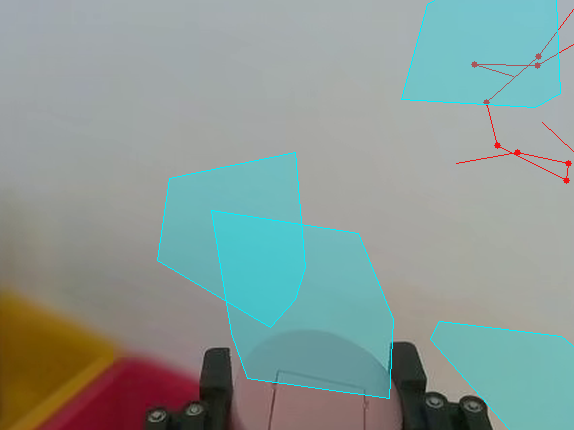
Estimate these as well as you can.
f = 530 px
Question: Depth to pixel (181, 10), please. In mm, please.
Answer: 281 mm

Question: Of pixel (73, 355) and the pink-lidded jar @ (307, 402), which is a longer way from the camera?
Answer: pixel (73, 355)

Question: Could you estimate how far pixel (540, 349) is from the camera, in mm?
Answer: 254 mm

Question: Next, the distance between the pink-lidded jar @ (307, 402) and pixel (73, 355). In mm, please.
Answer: 281 mm

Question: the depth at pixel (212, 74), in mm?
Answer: 285 mm

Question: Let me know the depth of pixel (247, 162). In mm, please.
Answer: 292 mm

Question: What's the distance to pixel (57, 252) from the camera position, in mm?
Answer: 377 mm

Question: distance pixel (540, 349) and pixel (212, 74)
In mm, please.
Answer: 218 mm

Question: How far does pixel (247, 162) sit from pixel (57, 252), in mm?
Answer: 175 mm

